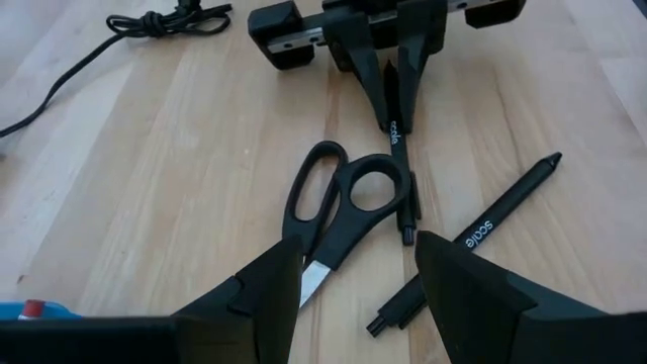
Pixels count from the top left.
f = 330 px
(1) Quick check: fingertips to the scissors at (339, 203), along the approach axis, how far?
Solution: 3.0 inches
